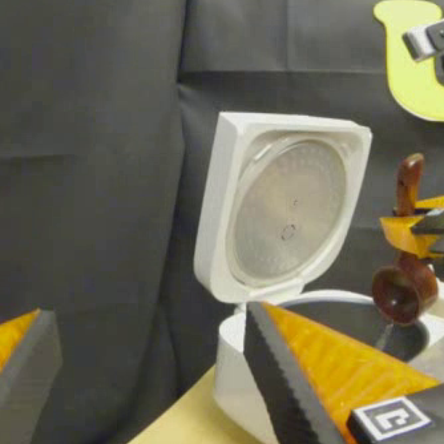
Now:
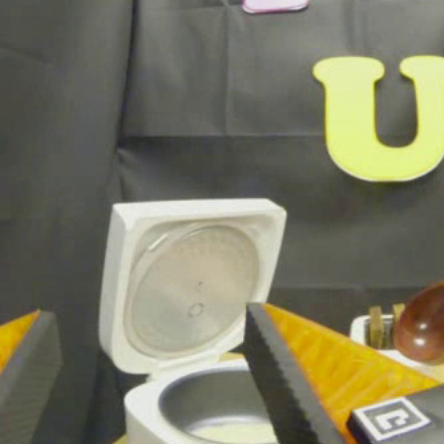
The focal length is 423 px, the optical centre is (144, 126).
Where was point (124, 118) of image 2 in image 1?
[184, 54]
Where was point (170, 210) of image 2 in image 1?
[273, 120]
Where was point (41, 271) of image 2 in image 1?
[106, 208]
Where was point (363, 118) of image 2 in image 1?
[423, 59]
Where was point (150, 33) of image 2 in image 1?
out of view
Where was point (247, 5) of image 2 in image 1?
out of view
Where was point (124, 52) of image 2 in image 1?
out of view
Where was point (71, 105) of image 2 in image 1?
[134, 42]
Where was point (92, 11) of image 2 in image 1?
out of view
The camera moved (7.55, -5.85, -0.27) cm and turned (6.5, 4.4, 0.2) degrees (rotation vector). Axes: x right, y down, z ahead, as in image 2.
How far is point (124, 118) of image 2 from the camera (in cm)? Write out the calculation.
In image 1: (184, 54)
Lens distortion: too large to triangulate
Estimated depth ~ 115.3 cm
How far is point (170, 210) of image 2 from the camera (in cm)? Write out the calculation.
In image 1: (273, 120)
Lens distortion: too large to triangulate
Estimated depth ~ 43.2 cm
